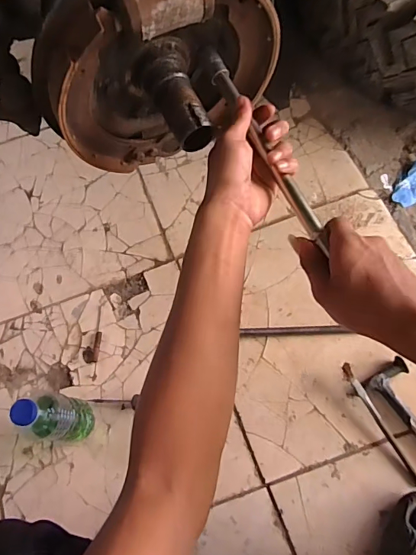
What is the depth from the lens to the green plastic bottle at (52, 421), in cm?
61.4
